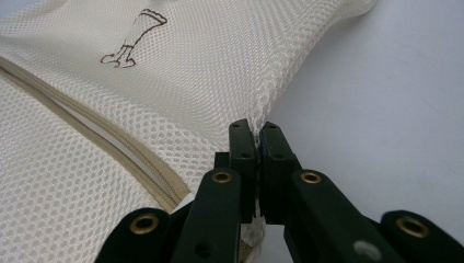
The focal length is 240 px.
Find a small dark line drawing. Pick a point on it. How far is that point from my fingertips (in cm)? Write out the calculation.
Where the fingertips would meet: pixel (250, 145), depth: about 11.2 cm
Small dark line drawing: pixel (150, 20), depth: about 22.6 cm
Ahead = object depth - fingertip depth = 22.6 - 11.2 = 11.4 cm
Right of the fingertips: about -8.6 cm
Down from the fingertips: about -11.3 cm
Straight-line distance = sqrt(ahead^2 + right^2 + down^2) = sqrt(11.4^2 + (-8.6)^2 + (-11.3)^2) = 18.2 cm
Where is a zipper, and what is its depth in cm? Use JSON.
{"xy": [160, 180], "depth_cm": 11.6}
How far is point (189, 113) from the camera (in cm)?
16.7
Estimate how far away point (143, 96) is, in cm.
18.3
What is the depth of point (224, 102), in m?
0.167
